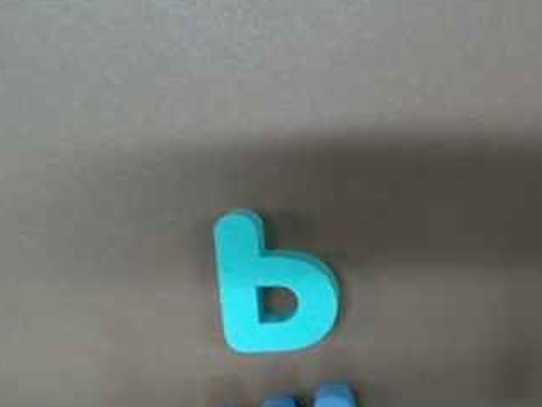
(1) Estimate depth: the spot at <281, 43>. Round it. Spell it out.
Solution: Fourteen centimetres.
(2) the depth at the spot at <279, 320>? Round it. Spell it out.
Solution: Fifteen centimetres.
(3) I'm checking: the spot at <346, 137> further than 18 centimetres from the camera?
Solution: No.
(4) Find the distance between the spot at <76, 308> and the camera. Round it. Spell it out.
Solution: Sixteen centimetres.
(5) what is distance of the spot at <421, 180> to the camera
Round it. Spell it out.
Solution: Fourteen centimetres.
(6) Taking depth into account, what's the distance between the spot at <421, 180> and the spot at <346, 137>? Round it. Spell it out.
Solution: Two centimetres.
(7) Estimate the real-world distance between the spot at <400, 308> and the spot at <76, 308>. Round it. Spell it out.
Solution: Eight centimetres.
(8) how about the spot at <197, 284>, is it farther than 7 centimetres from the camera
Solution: Yes.
